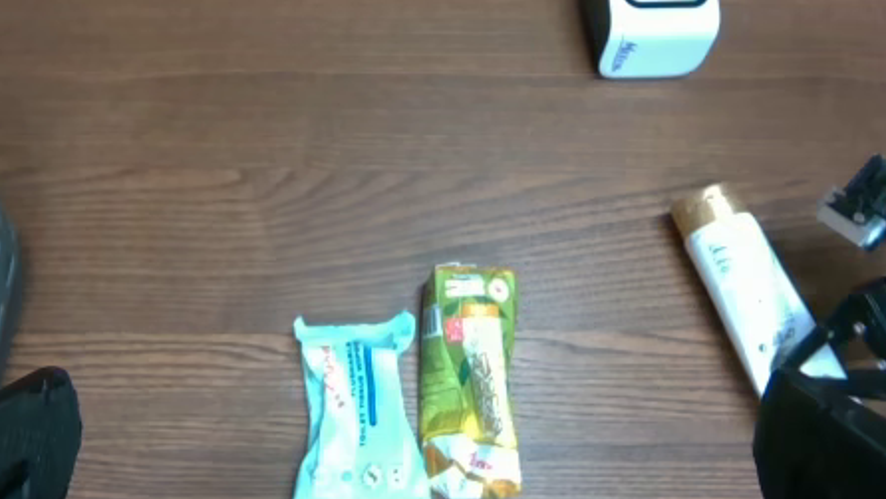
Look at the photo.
Which way and how far, horizontally and vertically, to line the fingers up with the teal packet @ (360, 492)? Round it. Answer: Left: 3cm, down: 25cm.
Based on this wrist cam shot, is the green packet @ (471, 295) left of where the TCP is now? (Y/N) Answer: N.
Compute the distance along the gripper's forward axis from the finger tips to the green packet @ (471, 295). Round it. Answer: 26cm.
How far is it, along the gripper's heading, from the fingertips to the teal packet @ (360, 492)? Round it. Answer: 18cm.
